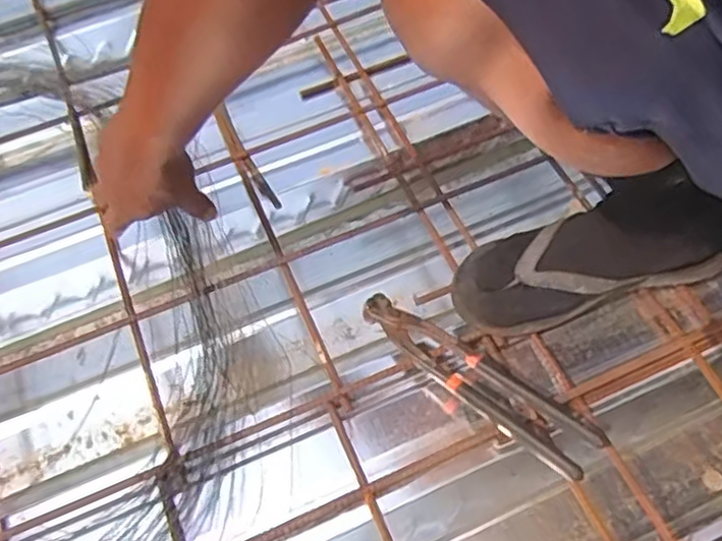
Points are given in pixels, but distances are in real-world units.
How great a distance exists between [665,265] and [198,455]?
1.384 feet

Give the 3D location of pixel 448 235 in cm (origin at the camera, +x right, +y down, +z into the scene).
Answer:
(9.2, -3.7, 73.0)

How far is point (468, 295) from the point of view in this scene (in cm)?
61.3

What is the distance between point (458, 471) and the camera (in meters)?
0.565

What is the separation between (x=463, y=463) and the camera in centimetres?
56.5

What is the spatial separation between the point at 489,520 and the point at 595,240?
25.5cm

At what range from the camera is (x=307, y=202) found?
749 millimetres

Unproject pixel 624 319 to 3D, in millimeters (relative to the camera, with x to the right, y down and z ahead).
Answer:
(235, 44, 617)

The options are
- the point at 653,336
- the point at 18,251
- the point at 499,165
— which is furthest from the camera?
the point at 499,165

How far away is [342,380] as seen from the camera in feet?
1.970

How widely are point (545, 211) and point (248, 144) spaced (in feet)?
1.085

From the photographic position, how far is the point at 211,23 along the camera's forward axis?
14.55 inches

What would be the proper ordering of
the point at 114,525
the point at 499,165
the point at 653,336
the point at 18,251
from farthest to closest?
the point at 499,165
the point at 18,251
the point at 653,336
the point at 114,525

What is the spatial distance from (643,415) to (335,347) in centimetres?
28.2

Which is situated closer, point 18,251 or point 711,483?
point 711,483

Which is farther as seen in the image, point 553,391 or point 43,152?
point 43,152

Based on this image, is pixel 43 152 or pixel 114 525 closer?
pixel 114 525

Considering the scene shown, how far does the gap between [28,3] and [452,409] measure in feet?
2.496

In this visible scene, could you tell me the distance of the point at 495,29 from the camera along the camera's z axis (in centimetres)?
29.6

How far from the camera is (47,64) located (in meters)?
0.868

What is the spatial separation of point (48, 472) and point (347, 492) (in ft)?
0.894

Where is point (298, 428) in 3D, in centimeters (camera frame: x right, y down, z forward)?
(-5.3, 13.5, 58.7)

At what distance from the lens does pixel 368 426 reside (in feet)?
1.910
